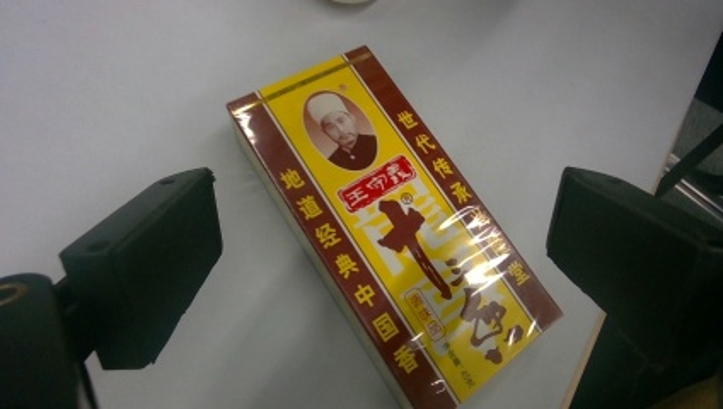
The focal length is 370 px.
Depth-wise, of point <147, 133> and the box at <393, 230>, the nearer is the box at <393, 230>.
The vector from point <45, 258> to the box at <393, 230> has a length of 11.4 centimeters.
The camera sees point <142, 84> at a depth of 14.6 centimeters.
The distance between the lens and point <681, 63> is 21.2 centimeters.
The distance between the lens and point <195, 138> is 14.3 centimeters.
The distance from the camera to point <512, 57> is 18.8 centimeters.
